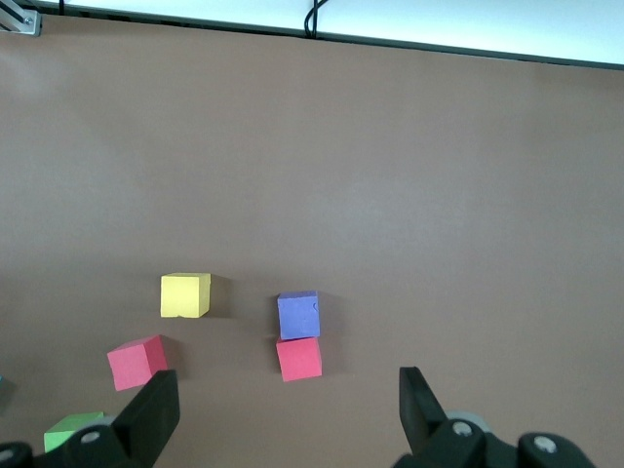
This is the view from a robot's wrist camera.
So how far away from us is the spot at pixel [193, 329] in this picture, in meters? 0.63 m
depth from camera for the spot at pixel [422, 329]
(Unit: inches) 24 in
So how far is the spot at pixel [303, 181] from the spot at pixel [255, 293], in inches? 8 in
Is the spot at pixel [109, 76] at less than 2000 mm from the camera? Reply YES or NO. YES
